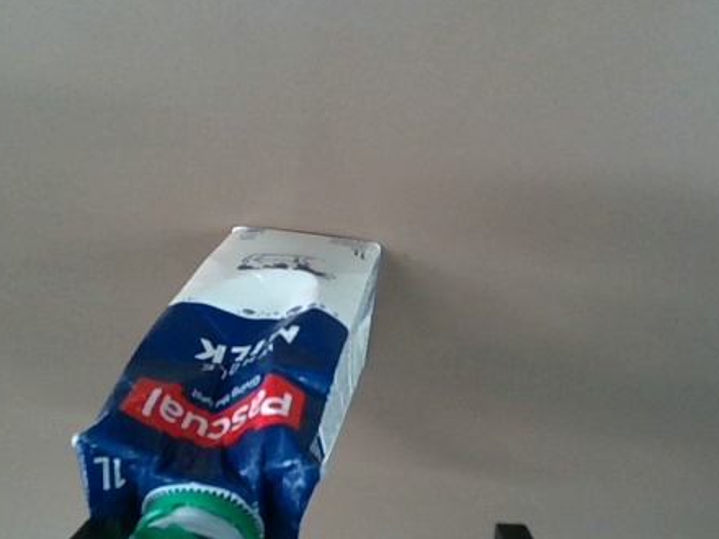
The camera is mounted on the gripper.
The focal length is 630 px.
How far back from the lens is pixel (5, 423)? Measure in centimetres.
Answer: 37.6 centimetres.
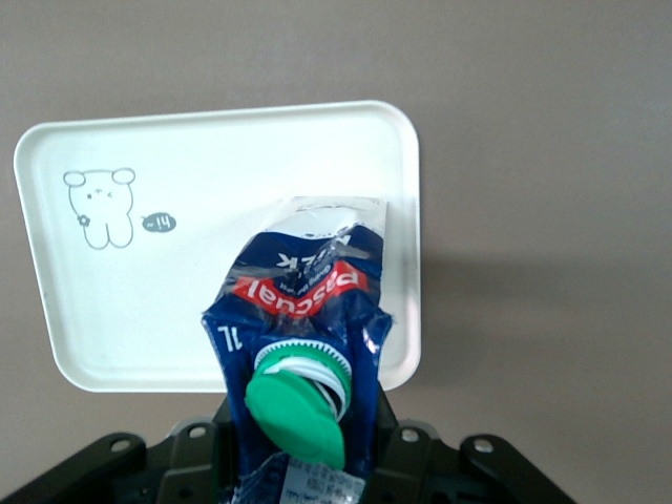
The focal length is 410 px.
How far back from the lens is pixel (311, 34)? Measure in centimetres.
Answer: 28.7 centimetres.
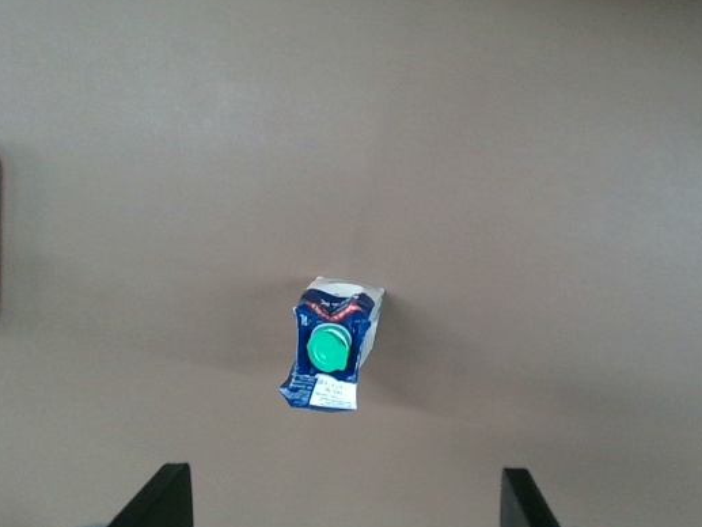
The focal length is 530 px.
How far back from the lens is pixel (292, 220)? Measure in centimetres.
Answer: 57.7 centimetres.
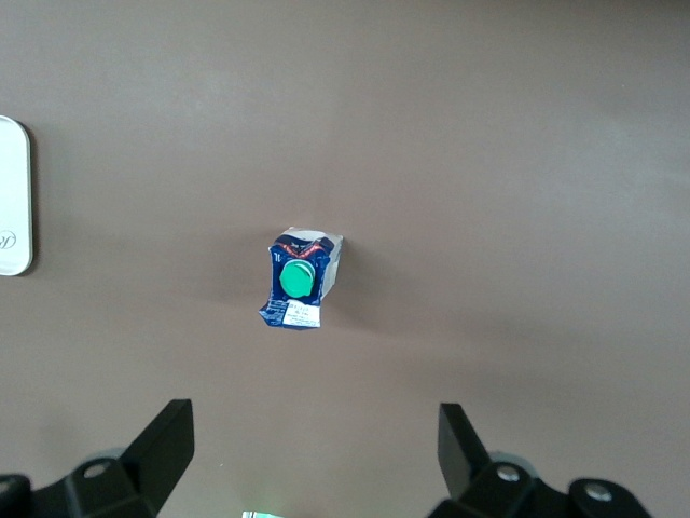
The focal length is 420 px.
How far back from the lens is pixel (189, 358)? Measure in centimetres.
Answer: 61.8 centimetres.
